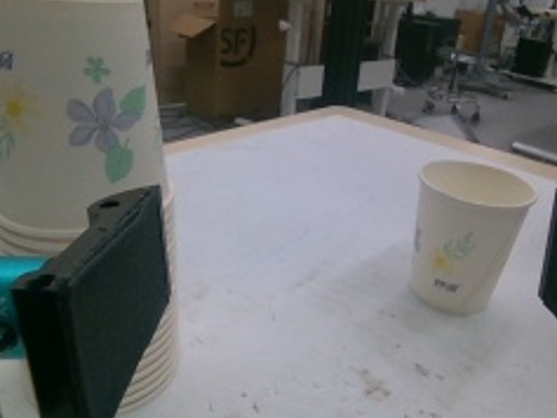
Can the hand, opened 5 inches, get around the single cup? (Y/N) Y
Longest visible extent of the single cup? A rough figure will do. 4 inches or so.
